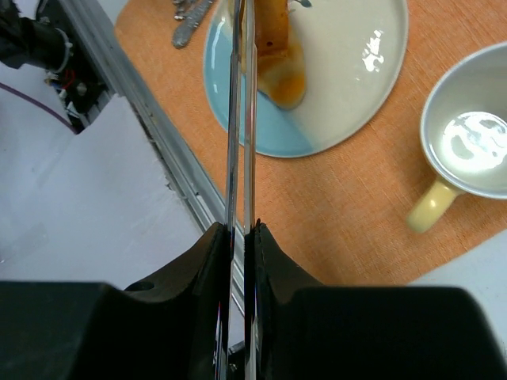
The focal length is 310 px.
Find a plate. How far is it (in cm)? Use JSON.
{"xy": [352, 39], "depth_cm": 27.8}
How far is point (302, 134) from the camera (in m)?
0.307
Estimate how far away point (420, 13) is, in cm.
25.7
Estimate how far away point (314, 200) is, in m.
0.310
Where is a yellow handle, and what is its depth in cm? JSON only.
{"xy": [430, 207], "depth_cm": 18.4}
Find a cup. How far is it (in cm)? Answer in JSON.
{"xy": [463, 119], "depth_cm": 23.9}
